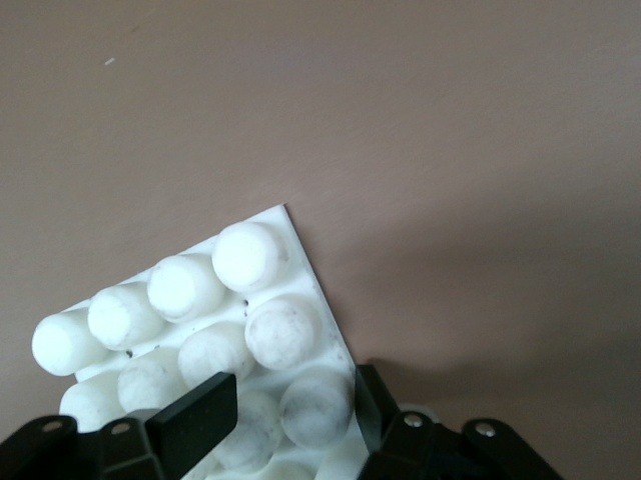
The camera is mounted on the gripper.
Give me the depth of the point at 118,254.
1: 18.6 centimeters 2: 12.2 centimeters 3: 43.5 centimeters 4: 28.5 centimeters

1

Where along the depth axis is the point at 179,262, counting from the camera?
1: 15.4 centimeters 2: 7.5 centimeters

1

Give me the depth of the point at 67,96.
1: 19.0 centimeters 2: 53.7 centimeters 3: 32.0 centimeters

1

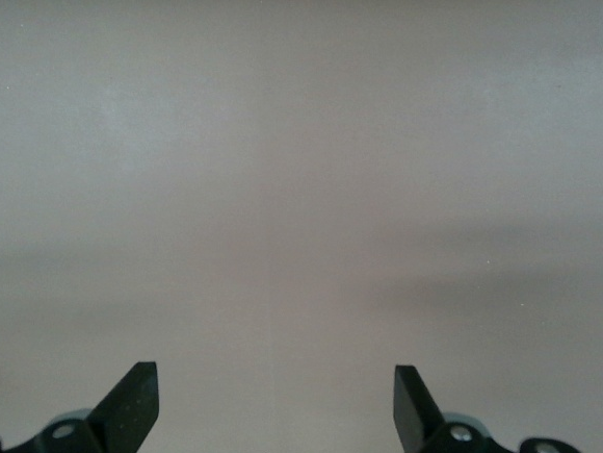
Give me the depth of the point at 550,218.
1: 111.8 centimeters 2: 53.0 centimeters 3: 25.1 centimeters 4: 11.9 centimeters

2

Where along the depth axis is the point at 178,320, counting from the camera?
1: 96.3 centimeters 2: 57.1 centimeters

2

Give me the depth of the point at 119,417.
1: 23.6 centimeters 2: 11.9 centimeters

2

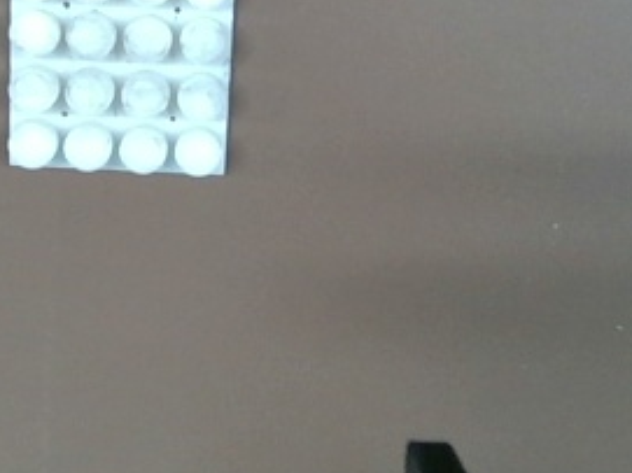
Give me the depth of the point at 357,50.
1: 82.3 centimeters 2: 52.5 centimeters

2

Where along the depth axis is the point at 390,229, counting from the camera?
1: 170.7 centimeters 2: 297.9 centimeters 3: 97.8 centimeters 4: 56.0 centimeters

4

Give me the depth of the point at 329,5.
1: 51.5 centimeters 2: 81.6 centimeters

1

